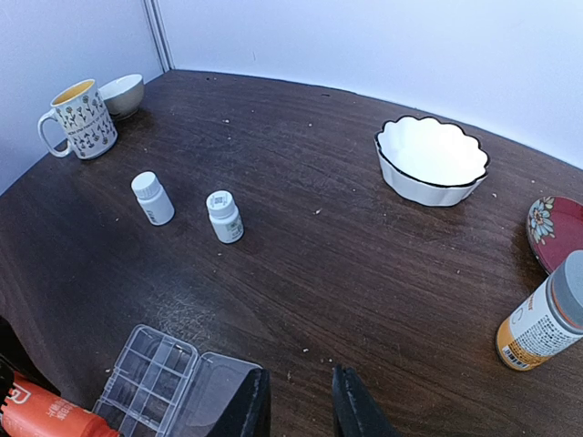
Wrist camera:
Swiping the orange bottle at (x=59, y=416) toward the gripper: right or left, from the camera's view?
Right.
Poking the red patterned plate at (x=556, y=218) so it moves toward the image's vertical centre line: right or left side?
Right.
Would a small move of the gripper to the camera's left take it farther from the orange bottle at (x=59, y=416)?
No.
